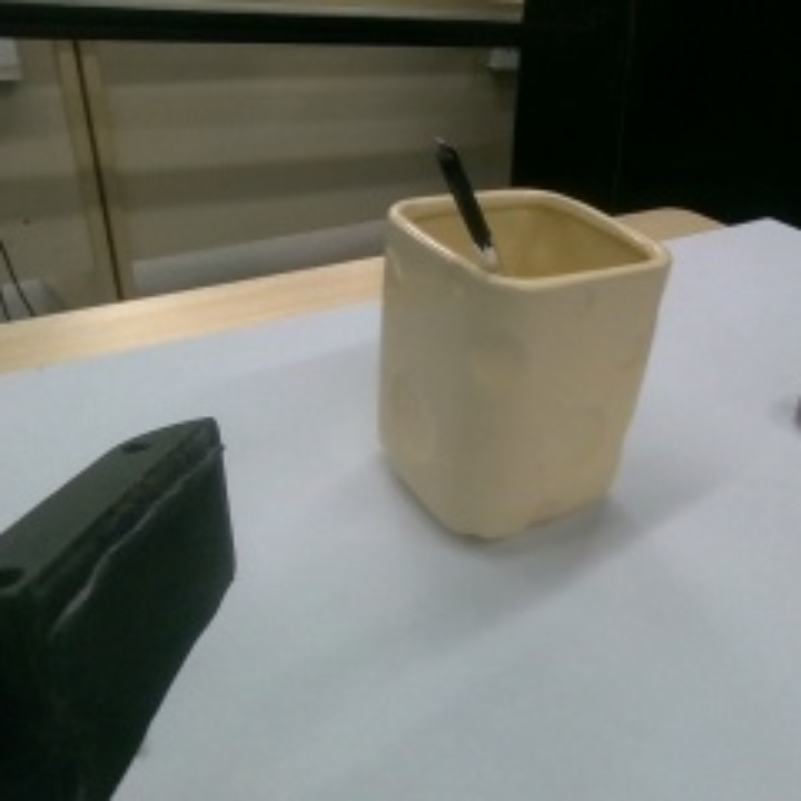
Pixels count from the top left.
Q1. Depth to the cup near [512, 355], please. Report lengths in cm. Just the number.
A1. 22.3

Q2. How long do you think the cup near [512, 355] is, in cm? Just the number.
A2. 13.9

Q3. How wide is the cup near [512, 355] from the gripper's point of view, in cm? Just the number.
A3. 9.7

